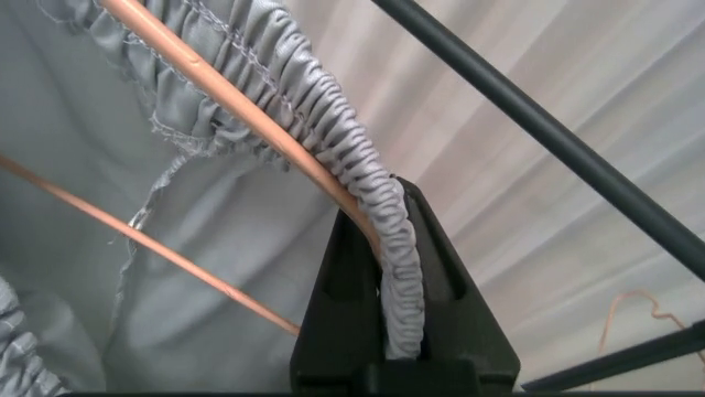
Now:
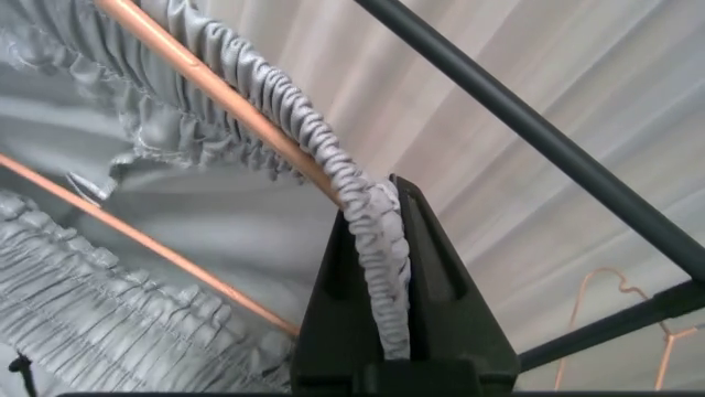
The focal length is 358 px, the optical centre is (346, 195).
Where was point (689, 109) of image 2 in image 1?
out of view
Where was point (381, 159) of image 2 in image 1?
[404, 173]
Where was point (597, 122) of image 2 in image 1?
[628, 143]
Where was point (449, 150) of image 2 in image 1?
[474, 166]
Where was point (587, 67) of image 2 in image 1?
[619, 87]
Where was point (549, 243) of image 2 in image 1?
[574, 264]
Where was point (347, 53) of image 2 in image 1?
[375, 67]
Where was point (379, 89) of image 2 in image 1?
[405, 104]
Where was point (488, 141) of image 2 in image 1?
[514, 159]
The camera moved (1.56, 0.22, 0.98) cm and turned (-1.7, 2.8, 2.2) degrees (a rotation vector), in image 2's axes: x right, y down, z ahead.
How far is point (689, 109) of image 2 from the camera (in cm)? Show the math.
Same point in image 1: out of view, so can't triangulate
Depth by eye ≈ 71.2 cm
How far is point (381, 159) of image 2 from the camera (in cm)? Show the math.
Same point in image 1: (404, 173)
Lens distortion: small
Corrected for the turn = (404, 173) rotated by (1.7, -2.8, -2.2) degrees = (385, 161)
Disparity in x = 385 - 381 = 4 px, too small to triangulate
Depth by eye ≈ 112.9 cm
